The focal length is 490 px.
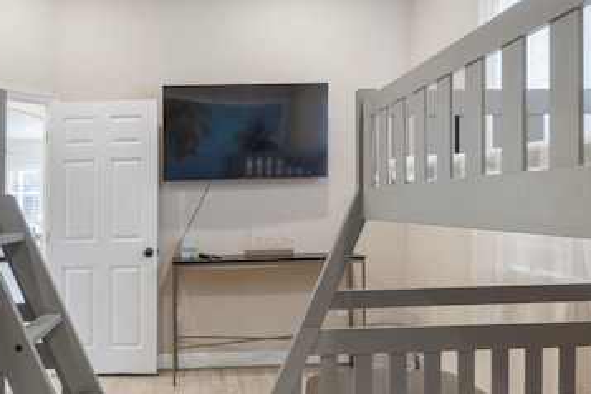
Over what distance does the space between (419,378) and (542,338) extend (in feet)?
2.62

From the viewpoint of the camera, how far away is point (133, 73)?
3.43 metres

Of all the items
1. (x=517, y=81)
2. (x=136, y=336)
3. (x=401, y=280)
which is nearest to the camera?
(x=517, y=81)

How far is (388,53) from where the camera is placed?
3766mm

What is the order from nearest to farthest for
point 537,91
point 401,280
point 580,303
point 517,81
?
point 517,81 → point 537,91 → point 580,303 → point 401,280

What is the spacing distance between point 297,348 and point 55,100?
264cm

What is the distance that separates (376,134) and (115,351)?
247cm

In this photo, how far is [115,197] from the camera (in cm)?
326

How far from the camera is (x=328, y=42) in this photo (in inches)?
145

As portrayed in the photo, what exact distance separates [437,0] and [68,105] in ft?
8.43

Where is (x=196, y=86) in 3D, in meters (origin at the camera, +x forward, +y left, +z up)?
(3.37, 0.71, 0.77)

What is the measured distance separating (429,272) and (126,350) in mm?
2128

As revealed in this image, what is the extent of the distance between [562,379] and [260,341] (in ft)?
6.93

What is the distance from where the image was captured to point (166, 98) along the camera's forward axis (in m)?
3.33

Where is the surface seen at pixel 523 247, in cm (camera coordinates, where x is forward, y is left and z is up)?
(250, -103, -23)

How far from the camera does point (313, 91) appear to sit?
3.52 metres

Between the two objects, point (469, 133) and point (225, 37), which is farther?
point (225, 37)

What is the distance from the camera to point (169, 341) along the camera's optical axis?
3.47 metres

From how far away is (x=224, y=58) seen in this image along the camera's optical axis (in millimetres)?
3554

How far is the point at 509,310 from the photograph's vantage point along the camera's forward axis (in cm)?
261

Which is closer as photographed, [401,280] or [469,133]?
[469,133]

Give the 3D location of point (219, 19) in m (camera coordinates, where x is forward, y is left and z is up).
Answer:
(3.55, 0.57, 1.30)

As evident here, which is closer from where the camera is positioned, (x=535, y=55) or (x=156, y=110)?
(x=535, y=55)
